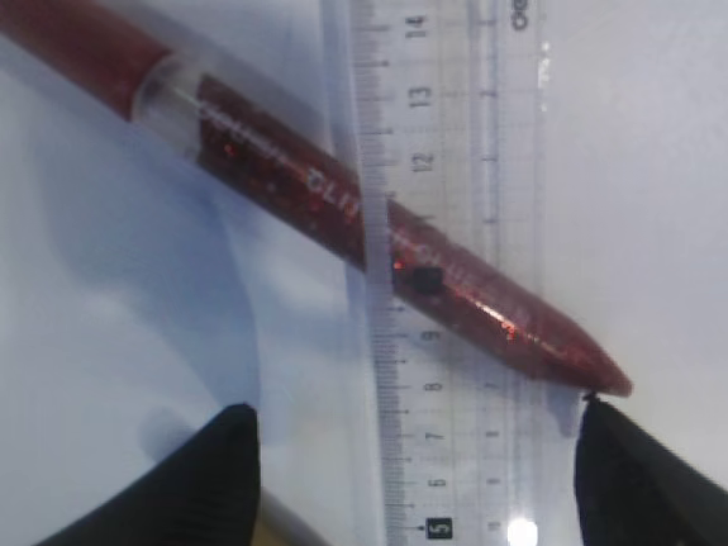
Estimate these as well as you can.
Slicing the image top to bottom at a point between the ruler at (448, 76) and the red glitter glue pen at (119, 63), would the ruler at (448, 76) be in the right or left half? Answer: right
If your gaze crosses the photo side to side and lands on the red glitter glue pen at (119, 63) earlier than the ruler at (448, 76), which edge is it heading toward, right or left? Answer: right
